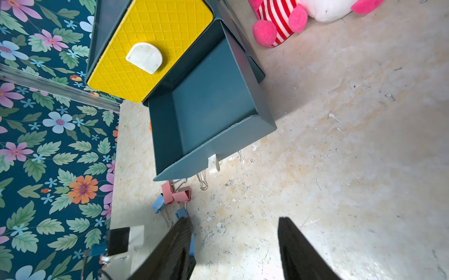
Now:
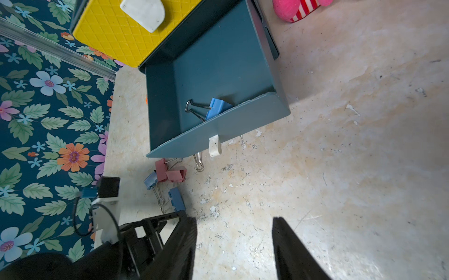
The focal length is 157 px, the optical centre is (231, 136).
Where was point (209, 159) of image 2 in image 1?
[212, 177]
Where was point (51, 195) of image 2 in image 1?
[63, 229]
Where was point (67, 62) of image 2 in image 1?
[76, 100]
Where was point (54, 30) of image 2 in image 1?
[64, 74]
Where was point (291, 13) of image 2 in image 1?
[271, 41]
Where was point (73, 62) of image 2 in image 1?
[81, 100]
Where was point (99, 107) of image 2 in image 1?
[106, 138]
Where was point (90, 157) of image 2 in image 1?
[99, 188]
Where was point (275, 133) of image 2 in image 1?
[269, 146]
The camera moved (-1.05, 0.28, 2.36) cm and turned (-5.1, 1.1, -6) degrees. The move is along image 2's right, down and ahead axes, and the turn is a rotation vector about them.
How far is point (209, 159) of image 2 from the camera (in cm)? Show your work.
Match in image 1: (212, 177)
Lens distortion: small
With the camera's turn undone = (212, 177) rotated by (5.1, -1.1, 6) degrees = (206, 160)
Parallax in x = 206 - 209 = -3 px, too small to triangulate
Depth: about 32.6 cm
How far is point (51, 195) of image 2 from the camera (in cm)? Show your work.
Match in image 1: (63, 229)
Lens distortion: small, but non-square pixels can throw off triangulation
Depth: about 57.0 cm
